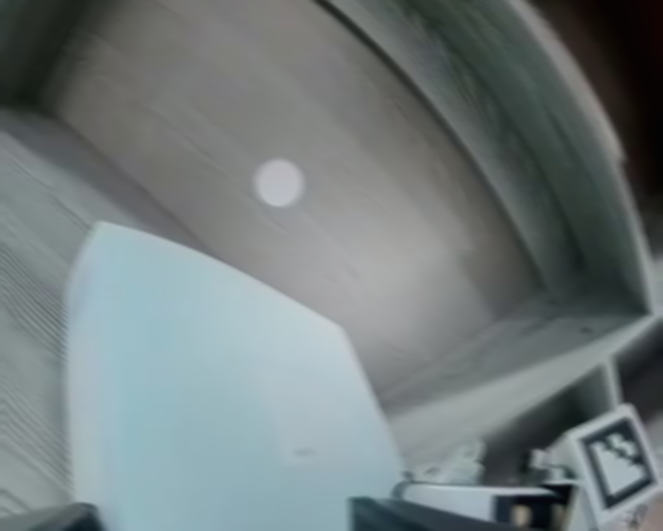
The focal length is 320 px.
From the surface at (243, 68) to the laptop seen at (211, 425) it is 34.9 cm.
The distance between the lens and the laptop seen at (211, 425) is 8.9 cm.
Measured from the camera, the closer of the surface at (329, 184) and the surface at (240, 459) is the surface at (240, 459).
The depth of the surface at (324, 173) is 36.1 cm.
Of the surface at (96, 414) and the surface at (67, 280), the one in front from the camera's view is the surface at (96, 414).
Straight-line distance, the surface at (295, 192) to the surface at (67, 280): 25.2 cm.
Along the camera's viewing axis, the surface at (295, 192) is 36.5 cm out.
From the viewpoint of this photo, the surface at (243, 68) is 32.0 cm away.
